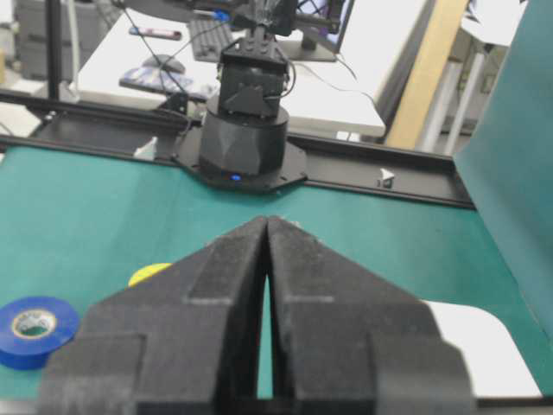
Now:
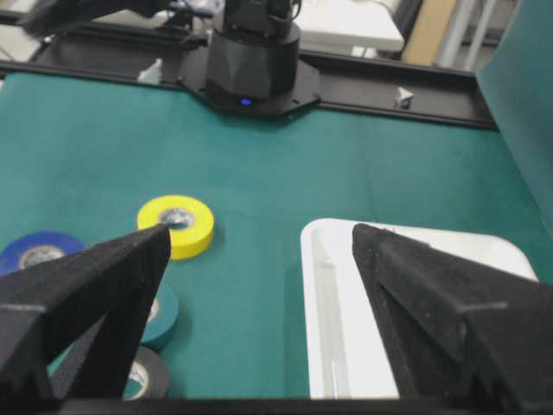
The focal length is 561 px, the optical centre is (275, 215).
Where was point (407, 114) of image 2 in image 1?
[389, 193]
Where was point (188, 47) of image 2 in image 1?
[182, 127]
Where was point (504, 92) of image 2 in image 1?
[480, 173]
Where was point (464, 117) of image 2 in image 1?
[443, 197]
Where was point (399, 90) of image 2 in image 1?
[381, 171]
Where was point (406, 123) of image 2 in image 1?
[389, 201]
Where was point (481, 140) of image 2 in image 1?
[460, 218]
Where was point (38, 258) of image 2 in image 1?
[29, 321]
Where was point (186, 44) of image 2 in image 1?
[180, 125]
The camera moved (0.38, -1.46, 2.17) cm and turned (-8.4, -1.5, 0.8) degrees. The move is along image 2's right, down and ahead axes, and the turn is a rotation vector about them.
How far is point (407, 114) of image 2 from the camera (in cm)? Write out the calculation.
Match in image 1: (389, 193)
Lens distortion: small
Corrected for the turn = (389, 193) rotated by (8.4, 1.5, -0.8) degrees = (406, 107)
Shift in y = 107 - 114 = -7 px, too small to triangulate
Depth by eye ≈ 80.8 cm
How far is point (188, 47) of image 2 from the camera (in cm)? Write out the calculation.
Match in image 1: (182, 127)
Lens distortion: small
Corrected for the turn = (182, 127) rotated by (8.4, 1.5, -0.8) degrees = (192, 42)
Shift in y = 42 - 47 = -5 px, too small to triangulate
Depth by eye ≈ 89.6 cm
